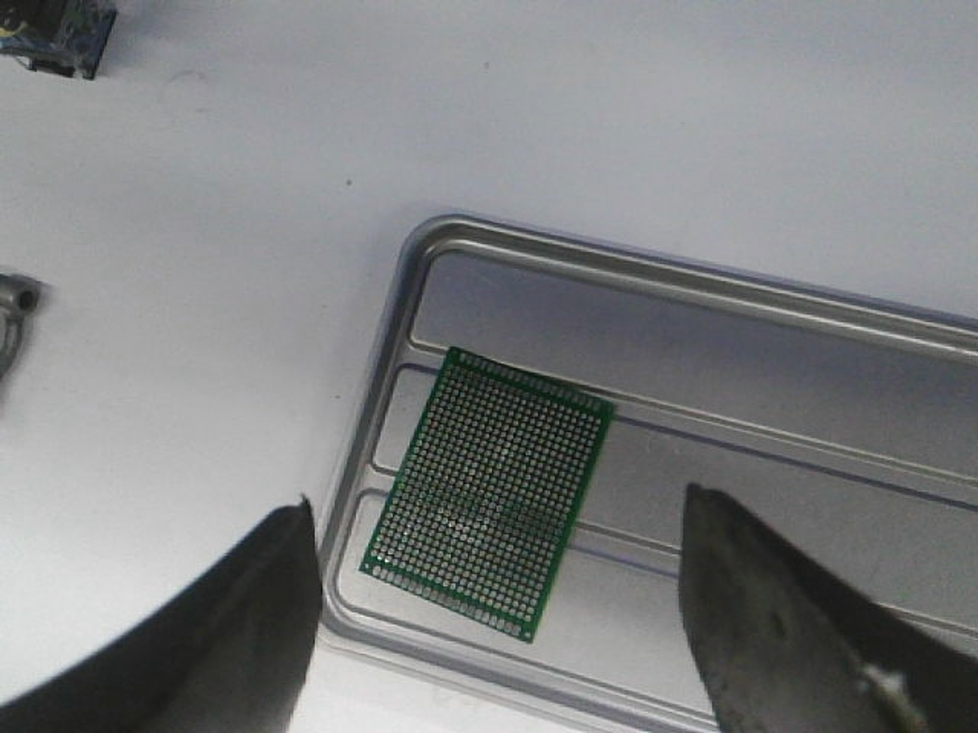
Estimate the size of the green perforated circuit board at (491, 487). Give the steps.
Actual size ~ 8.1 cm
Endpoints: (445, 605), (537, 374)
Size in the image = sqrt((537 - 445)**2 + (605 - 374)**2) = 249 px
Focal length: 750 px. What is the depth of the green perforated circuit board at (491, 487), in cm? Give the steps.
Depth = focal length * actual size / size in the image = 750 * 8.1 / 249 = 24.4 cm
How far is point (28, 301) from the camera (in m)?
0.277
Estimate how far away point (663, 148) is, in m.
0.273
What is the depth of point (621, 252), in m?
0.256
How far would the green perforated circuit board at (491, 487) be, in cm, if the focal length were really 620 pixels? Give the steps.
Depth = focal length * actual size / size in the image = 620 * 8.1 / 249 = 20.2 cm
